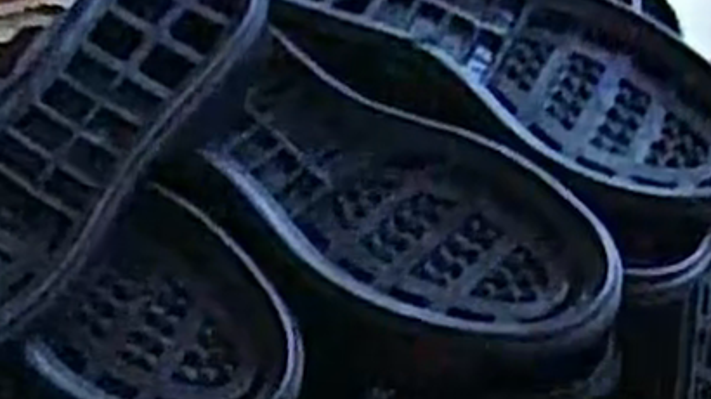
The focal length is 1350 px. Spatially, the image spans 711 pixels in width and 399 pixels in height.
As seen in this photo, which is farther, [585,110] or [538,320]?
[585,110]

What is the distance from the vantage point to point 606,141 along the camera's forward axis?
55.9 cm

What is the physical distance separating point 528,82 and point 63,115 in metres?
0.193

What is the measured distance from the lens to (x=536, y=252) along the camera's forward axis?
0.519 metres

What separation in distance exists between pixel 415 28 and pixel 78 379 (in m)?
0.203

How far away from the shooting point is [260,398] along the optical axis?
0.519 m

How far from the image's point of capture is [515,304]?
0.506m

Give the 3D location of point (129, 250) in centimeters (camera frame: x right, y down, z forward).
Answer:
(-9.1, 2.1, 55.3)

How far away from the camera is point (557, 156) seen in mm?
549

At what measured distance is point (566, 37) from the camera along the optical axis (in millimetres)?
580

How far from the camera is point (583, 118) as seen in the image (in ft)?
1.855

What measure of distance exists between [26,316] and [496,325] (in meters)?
0.178

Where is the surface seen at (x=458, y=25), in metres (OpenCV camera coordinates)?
(0.045, -0.076, 0.584)

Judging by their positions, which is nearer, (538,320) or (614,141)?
(538,320)

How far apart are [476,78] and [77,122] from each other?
0.165 meters

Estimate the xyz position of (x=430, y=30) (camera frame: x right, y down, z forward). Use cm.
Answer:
(3.3, -7.3, 58.2)

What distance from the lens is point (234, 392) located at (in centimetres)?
52.6

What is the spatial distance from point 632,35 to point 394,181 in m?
0.123

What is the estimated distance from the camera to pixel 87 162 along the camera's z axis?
53.6 centimetres

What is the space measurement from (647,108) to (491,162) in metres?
0.072
